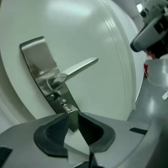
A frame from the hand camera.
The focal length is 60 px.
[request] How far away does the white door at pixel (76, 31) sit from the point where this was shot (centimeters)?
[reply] 18.3cm
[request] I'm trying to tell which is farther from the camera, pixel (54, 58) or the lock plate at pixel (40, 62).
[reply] pixel (54, 58)
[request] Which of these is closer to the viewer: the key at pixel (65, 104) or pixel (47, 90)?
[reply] pixel (47, 90)
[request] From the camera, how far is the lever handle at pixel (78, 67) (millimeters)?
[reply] 115mm
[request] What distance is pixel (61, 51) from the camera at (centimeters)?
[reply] 15.5cm
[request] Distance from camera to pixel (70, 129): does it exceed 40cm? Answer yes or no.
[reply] no
